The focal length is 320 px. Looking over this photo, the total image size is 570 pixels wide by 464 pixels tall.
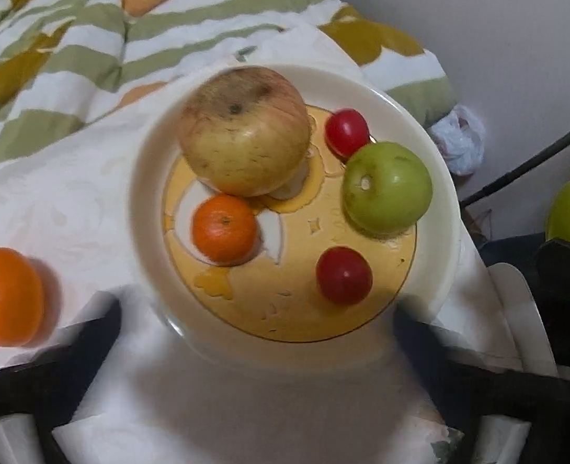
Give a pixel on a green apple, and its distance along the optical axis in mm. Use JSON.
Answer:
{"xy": [386, 186], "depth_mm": 164}

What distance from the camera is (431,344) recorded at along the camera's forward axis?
8.4 cm

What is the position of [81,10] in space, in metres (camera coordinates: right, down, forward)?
(-0.393, -0.428, 0.424)

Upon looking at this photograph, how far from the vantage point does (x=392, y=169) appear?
0.535 feet

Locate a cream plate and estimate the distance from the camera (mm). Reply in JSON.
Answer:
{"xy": [439, 175], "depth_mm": 193}

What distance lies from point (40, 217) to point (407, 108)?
45.3cm

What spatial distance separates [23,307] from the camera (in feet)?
0.41

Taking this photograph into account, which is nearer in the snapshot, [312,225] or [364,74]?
[312,225]

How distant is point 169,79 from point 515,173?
1.855ft

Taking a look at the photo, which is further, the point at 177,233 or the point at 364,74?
the point at 364,74

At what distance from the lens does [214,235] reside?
0.15m

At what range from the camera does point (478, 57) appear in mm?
519

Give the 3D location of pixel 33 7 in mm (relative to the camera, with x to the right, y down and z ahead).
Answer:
(-625, -553, 468)

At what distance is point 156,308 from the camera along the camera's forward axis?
13.9 cm

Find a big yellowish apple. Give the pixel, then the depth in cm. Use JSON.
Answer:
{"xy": [242, 131], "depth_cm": 14.1}

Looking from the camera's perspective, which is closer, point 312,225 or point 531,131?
point 312,225

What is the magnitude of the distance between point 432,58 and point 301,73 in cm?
35.1

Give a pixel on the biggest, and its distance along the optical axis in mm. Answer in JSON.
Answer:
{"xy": [1, 295], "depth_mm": 116}

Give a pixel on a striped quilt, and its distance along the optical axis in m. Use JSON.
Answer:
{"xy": [51, 55], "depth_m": 0.362}

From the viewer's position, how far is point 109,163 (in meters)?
0.19

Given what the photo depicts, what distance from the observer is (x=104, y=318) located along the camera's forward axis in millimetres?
91

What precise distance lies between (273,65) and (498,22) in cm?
56.9
